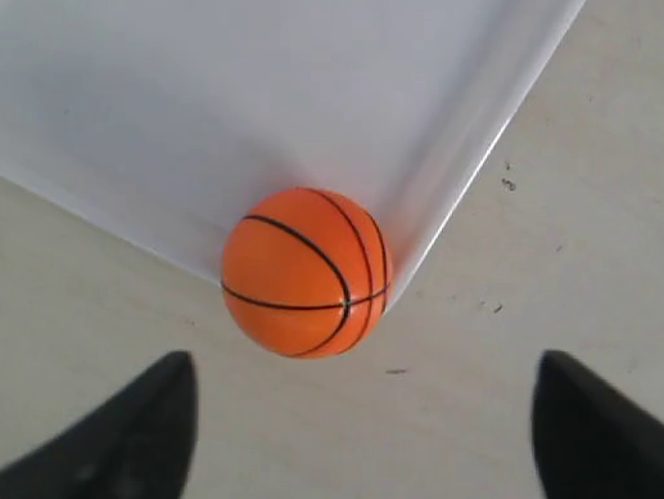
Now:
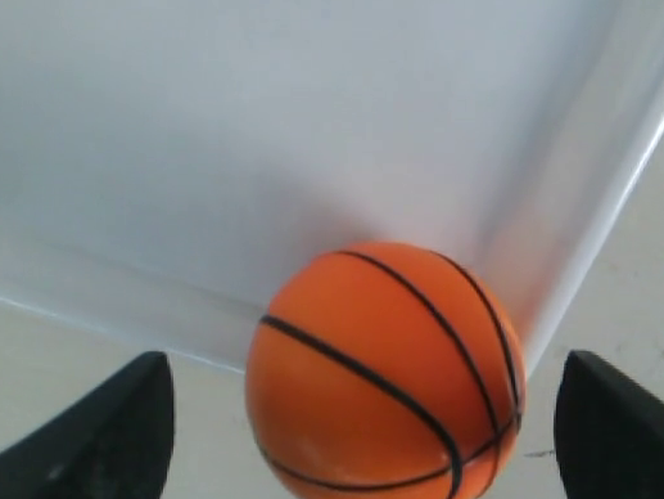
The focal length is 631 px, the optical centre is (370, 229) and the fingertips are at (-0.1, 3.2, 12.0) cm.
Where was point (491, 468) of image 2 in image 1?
[365, 318]
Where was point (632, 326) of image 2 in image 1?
[463, 284]
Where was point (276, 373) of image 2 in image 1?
[252, 244]
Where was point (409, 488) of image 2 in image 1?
[317, 313]
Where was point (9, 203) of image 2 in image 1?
[69, 132]
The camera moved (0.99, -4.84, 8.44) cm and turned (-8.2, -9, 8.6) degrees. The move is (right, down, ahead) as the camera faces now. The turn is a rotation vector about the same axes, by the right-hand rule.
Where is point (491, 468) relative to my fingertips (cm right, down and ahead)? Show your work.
Match in image 1: (365, 318)
Lens distortion: small
With the camera's turn undone = (365, 318) rotated by (8.2, 9, -8.6) degrees = (471, 220)
Disparity in y = 220 - 468 = -248 px
Pixels from centre = 220 - 229 = -9 px
Depth = (focal length * move down - pixels from centre * move ahead) / disparity = (631 * (-4.84) - (-9) * 8.44) / (-248) = (-3054.04 - (-75.96)) / (-248) = -2978.08 / (-248) = 12.0 cm
Right of the camera = (x - centre x) * depth / focal length = (491 - 370) * 12.0 / 631 = 2.3 cm
Down from the camera = (y - centre y) * depth / focal length = (468 - 229) * 12.0 / 631 = 4.5 cm
From the fingertips = (right, down, depth) - fingertips = (2.3, 4.5, 12.0) - (-0.1, 3.2, 12.0) = (2.4, 1.3, 0.0) cm
If I closed now, would that point be between the fingertips? maybe
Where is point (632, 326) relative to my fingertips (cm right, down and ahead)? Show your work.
Match in image 1: (463, 284)
Lens distortion: small
With the camera's turn undone = (463, 284) rotated by (8.2, 9, -8.6) degrees = (568, 171)
Disparity in y = 171 - 326 = -155 px
Pixels from centre = 171 - 229 = -58 px
Depth = (focal length * move down - pixels from centre * move ahead) / disparity = (631 * (-4.84) - (-58) * 8.44) / (-155) = (-3054.04 - (-489.52)) / (-155) = -2564.52 / (-155) = 16.5 cm
Right of the camera = (x - centre x) * depth / focal length = (632 - 370) * 16.5 / 631 = 6.9 cm
Down from the camera = (y - centre y) * depth / focal length = (326 - 229) * 16.5 / 631 = 2.5 cm
From the fingertips = (right, down, depth) - fingertips = (6.9, 2.5, 16.5) - (-0.1, 3.2, 12.0) = (7.0, -0.7, 4.5) cm
If I closed now, would that point be between the fingertips? no
